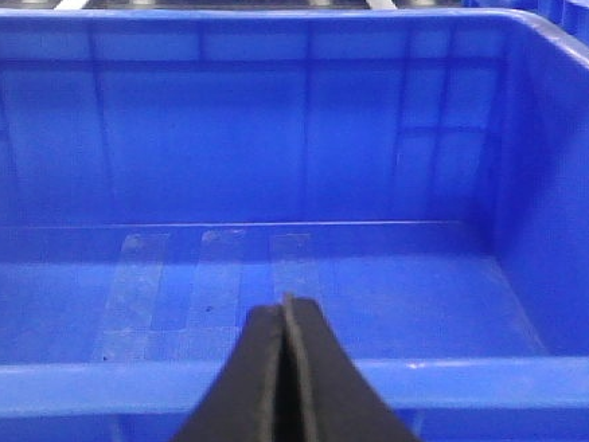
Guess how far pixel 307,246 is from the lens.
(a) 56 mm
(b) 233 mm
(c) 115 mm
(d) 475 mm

(d) 475 mm

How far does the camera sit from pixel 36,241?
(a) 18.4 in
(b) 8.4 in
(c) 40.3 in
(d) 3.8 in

(a) 18.4 in

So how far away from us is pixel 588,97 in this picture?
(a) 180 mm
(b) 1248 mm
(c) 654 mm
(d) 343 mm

(d) 343 mm

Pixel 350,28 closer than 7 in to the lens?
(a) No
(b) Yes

(a) No

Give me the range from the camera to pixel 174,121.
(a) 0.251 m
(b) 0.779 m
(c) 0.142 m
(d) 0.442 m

(d) 0.442 m

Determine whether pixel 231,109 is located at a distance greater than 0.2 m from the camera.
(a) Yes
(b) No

(a) Yes

